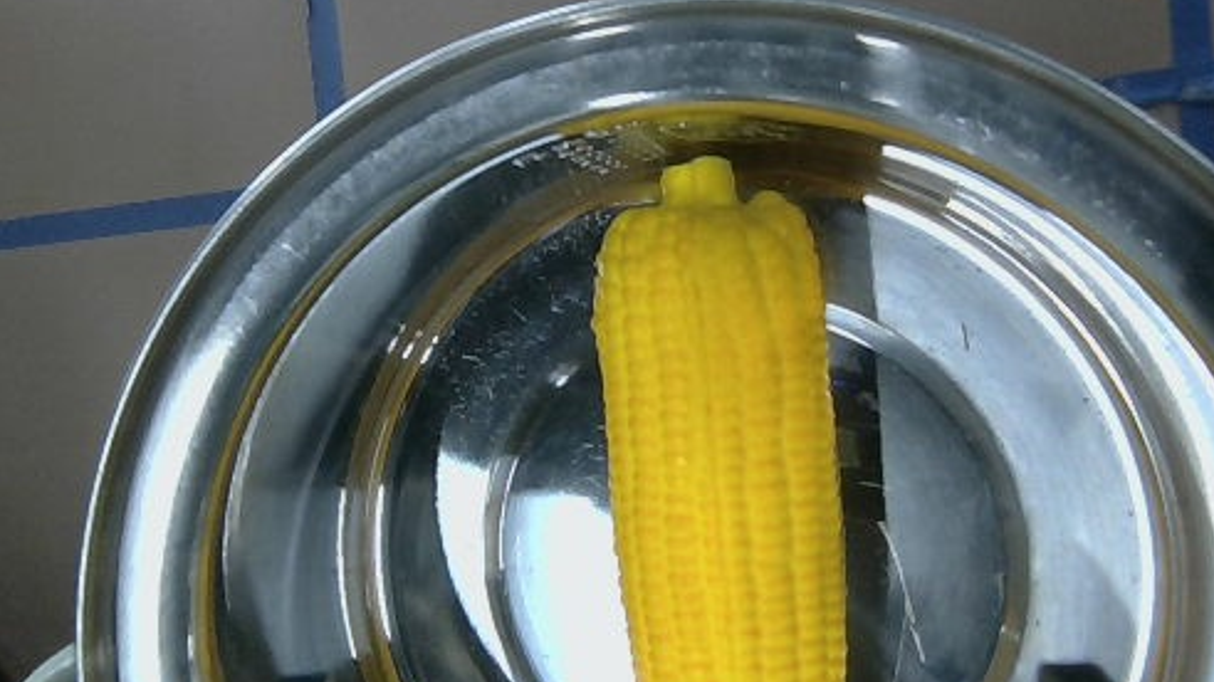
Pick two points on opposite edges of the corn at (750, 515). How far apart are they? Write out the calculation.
Actual size ≈ 4.6 cm
Edge pixels: (616, 529), (840, 507)
Apparent size = √((840 − 616)² + (529 − 507)²) = 225 px
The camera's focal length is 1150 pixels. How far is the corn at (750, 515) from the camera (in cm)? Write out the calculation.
Depth = focal length × actual size / apparent size = 1150 × 4.6 / 225 = 23.5 cm
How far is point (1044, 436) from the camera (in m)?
0.25
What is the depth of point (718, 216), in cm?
23.1
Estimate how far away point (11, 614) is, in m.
0.38
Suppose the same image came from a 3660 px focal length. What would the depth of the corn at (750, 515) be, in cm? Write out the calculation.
Depth = focal length × actual size / apparent size = 3660 × 4.6 / 225 = 74.8 cm
